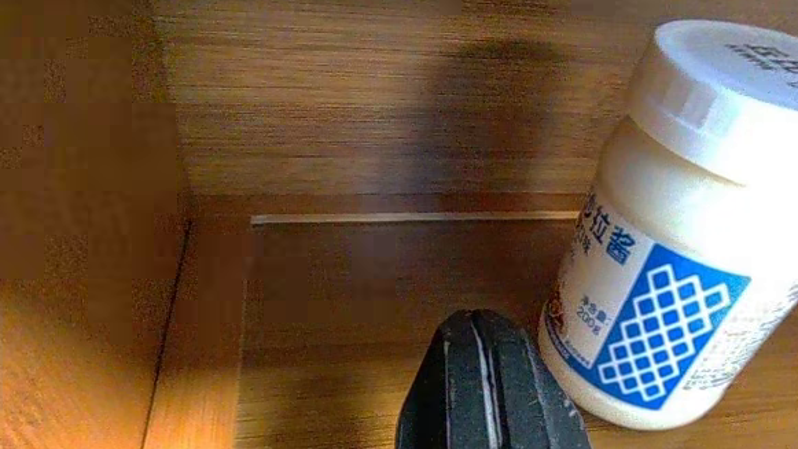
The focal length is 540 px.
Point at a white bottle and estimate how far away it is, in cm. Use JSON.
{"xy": [736, 177], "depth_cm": 10.7}
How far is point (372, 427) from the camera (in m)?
0.152
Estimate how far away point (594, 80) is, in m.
0.215
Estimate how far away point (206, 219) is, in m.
0.214
